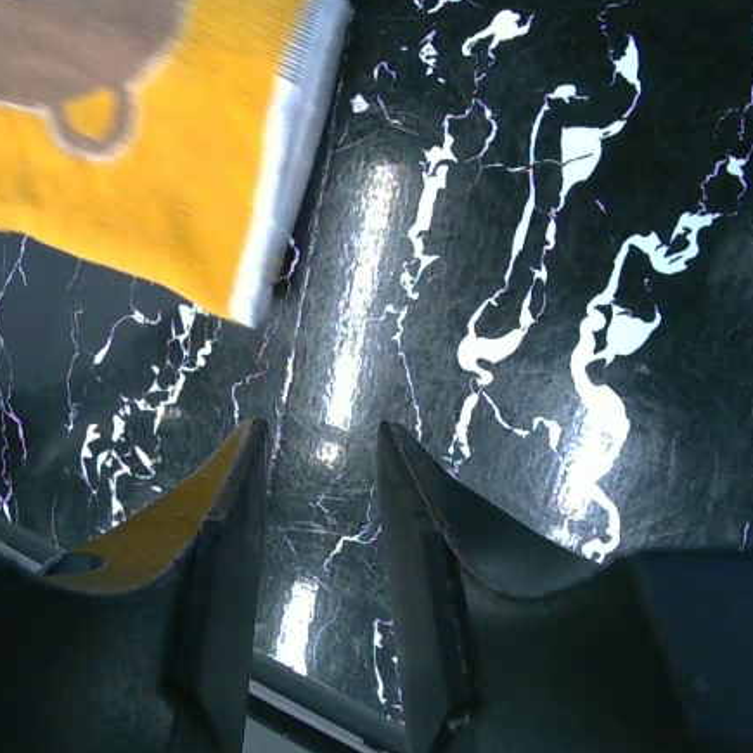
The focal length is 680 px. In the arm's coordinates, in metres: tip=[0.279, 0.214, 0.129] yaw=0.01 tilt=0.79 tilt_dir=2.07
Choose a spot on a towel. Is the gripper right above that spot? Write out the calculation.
Towel: pixel (101, 90)
Where the gripper would land: (460, 344)
Error right in the image ~ -0.133 m
Error up in the image ~ 0.095 m
Image right, in the arm's axes = (cos(yaw), sin(yaw)) = (cos(0.01), sin(0.01)) = (1.000, 0.010)
Image up, in the arm's axes = (-sin(yaw), cos(yaw)) = (-0.010, 1.000)
Move = error right * image right + error up * image up = -0.133 * (1.000, 0.010) + 0.095 * (-0.010, 1.000) = (-0.134, 0.094) m
Target = tip + move = (0.279, 0.214) + (-0.134, 0.094) = (0.145, 0.308) m
Length of the move = sqrt((-0.134)**2 + 0.094**2) = 0.164 m
Lined up (within 0.02 m)? 0.164 >= 0.02, so no
